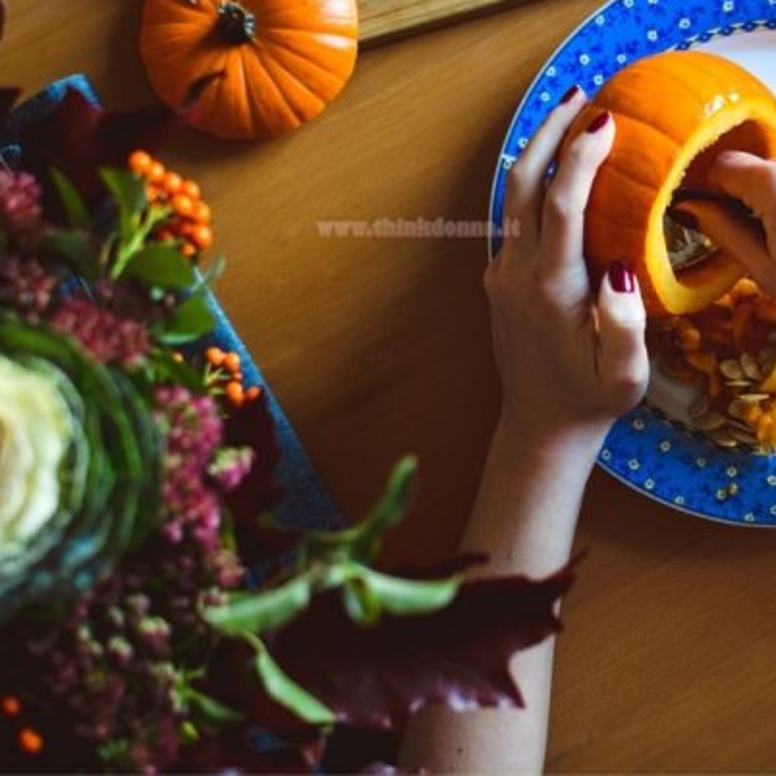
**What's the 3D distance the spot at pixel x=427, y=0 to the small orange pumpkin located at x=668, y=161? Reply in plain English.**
Approximately 179 millimetres.

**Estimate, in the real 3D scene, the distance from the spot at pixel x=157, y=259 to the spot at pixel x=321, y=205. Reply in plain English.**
Around 287 millimetres, point to point.

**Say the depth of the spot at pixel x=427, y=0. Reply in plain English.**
819 millimetres.

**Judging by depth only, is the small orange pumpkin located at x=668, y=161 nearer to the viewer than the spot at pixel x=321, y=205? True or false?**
True

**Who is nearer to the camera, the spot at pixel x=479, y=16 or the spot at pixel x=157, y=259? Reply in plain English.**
The spot at pixel x=157, y=259 sits closer.

